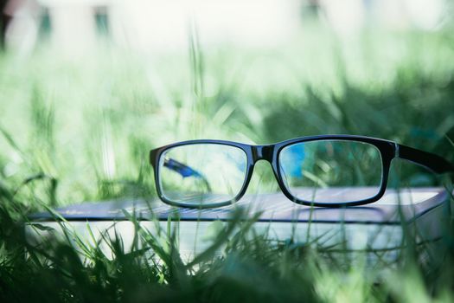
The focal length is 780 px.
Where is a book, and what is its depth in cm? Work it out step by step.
Pixel: (268, 222)
Edges: (26, 226), (448, 215)
Apparent size = √((448 - 26)² + (226 - 215)²) = 422 px
Actual size ≈ 23.5 cm
Distance = focal length × actual size / apparent size = 780 × 23.5 / 422 = 43.4 cm
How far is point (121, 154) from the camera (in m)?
0.635
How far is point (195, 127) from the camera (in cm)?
57.7
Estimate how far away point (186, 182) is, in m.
0.588
